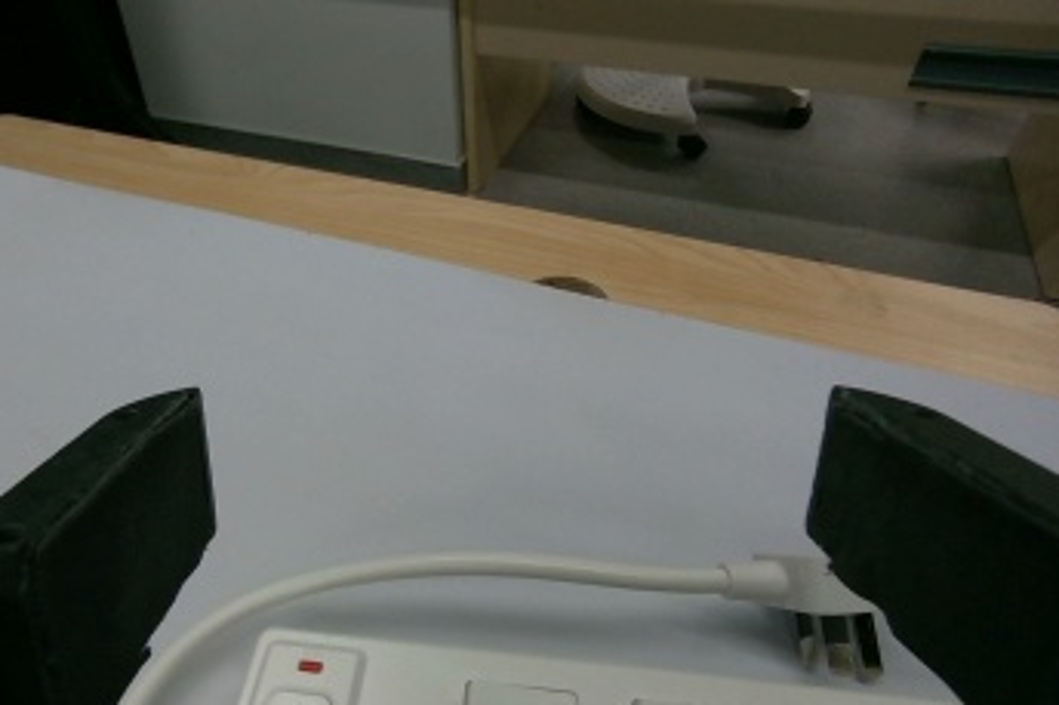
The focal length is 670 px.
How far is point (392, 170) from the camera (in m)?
1.616
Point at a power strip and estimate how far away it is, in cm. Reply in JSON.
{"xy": [330, 684], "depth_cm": 18.2}
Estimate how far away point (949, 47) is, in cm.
110.7
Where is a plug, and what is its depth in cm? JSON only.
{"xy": [789, 583], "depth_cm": 19.3}
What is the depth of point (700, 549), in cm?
23.3
